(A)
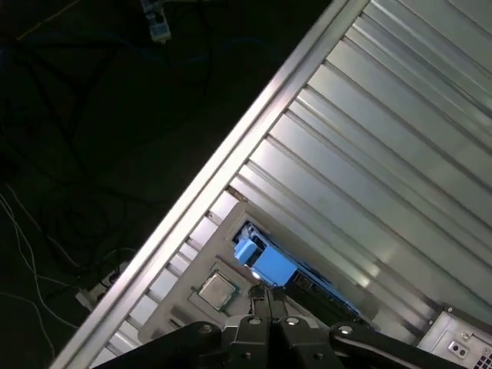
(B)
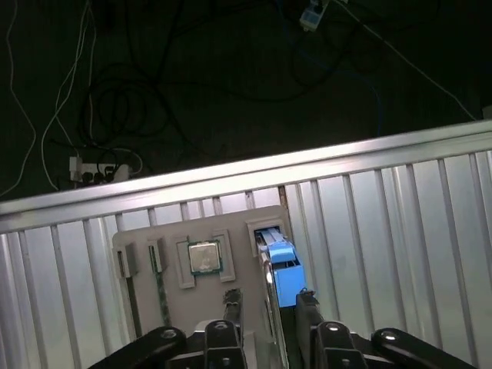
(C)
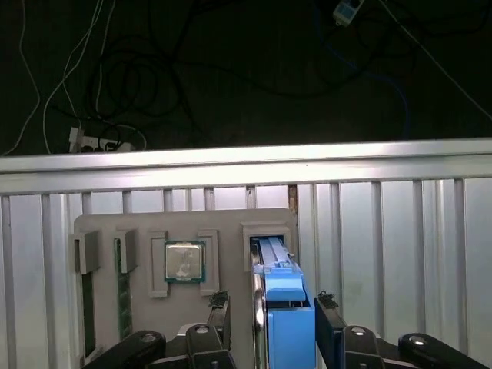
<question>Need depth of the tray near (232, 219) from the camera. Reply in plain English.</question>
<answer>As far as I can tell, the tray near (232, 219) is 11.2 inches from the camera.</answer>
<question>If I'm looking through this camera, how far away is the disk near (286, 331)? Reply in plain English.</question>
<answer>The disk near (286, 331) is at a depth of 5.2 inches.</answer>
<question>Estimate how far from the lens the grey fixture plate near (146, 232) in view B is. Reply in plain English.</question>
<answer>The depth of the grey fixture plate near (146, 232) in view B is 14.1 inches.</answer>
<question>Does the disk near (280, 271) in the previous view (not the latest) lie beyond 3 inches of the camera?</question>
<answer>Yep.</answer>
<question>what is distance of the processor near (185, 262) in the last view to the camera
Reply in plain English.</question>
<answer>In camera coordinates, the processor near (185, 262) in the last view has a depth of 10.7 inches.</answer>
